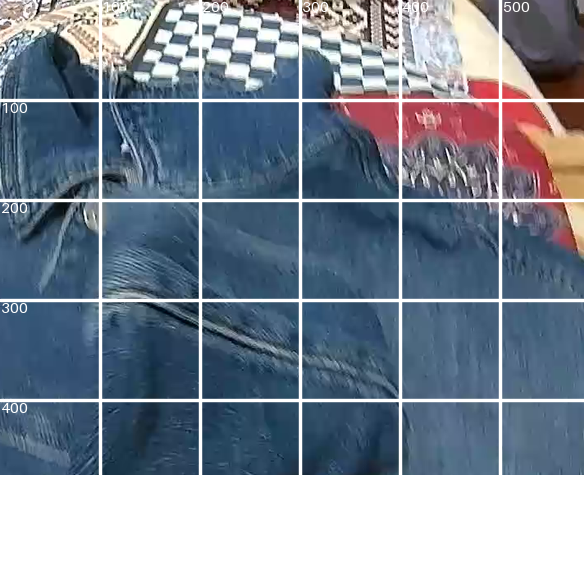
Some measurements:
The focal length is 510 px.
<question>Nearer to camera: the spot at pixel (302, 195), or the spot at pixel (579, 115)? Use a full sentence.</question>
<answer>Between the spot at pixel (302, 195) and the spot at pixel (579, 115), the one that comes first in depth is the spot at pixel (302, 195).</answer>
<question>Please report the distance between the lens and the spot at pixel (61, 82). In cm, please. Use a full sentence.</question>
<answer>Seen from the camera, the spot at pixel (61, 82) lies at a depth of 24.2 cm.</answer>
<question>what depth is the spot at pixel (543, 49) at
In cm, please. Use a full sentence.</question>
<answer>The camera depth at the spot at pixel (543, 49) is 119.2 cm.</answer>
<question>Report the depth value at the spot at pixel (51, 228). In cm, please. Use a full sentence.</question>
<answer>The image puts the spot at pixel (51, 228) at a depth of 21.4 cm.</answer>
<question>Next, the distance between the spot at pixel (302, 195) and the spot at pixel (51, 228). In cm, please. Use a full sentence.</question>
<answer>distance from the spot at pixel (302, 195) to the spot at pixel (51, 228) is roughly 11.6 cm</answer>
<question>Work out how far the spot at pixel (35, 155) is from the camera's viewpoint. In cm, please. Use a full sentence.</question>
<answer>The camera is separated from the spot at pixel (35, 155) by 22.1 cm.</answer>
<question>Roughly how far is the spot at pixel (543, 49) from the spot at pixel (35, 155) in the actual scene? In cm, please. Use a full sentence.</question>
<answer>The estimated distance from the spot at pixel (35, 155) to the spot at pixel (543, 49) is 134.7 cm.</answer>
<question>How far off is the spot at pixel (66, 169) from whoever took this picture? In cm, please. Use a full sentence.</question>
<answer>Along the camera's viewing axis, the spot at pixel (66, 169) is 22.1 cm out.</answer>
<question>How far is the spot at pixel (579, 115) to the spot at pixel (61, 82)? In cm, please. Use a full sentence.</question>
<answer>The spot at pixel (579, 115) and the spot at pixel (61, 82) are 128.8 cm apart.</answer>
